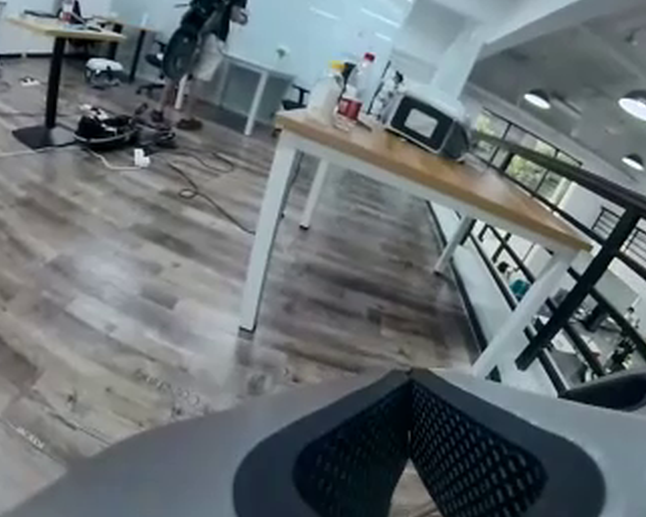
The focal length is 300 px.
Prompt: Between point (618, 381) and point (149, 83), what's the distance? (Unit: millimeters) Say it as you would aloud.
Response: four thousand seven hundred thirty-seven millimetres

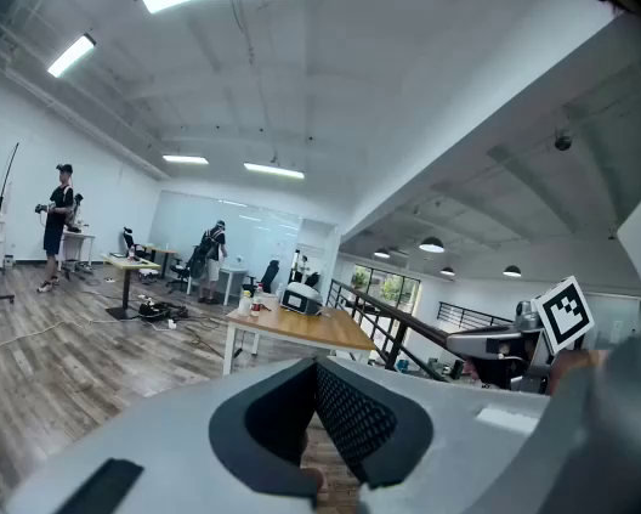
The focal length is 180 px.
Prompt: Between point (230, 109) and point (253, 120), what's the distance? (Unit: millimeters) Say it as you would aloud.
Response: five hundred sixteen millimetres

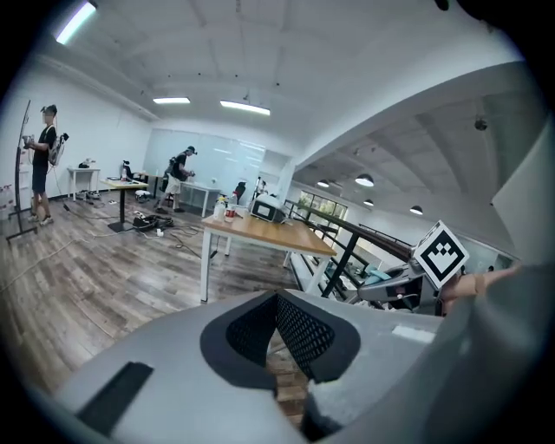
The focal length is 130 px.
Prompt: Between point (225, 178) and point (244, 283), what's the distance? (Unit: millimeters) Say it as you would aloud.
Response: three thousand four hundred thirty-six millimetres

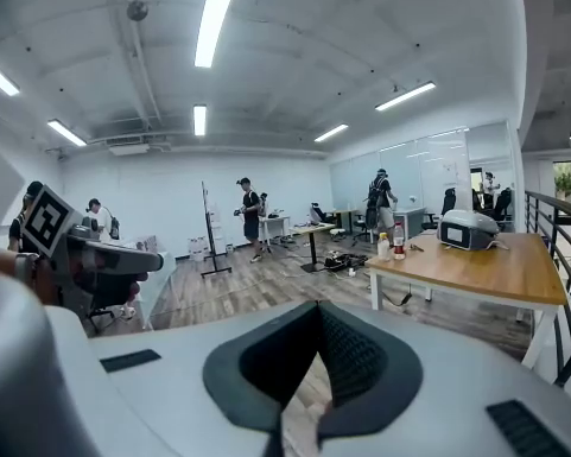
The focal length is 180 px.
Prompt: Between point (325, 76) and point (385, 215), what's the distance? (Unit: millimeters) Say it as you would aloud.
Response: three thousand one hundred ninety-nine millimetres

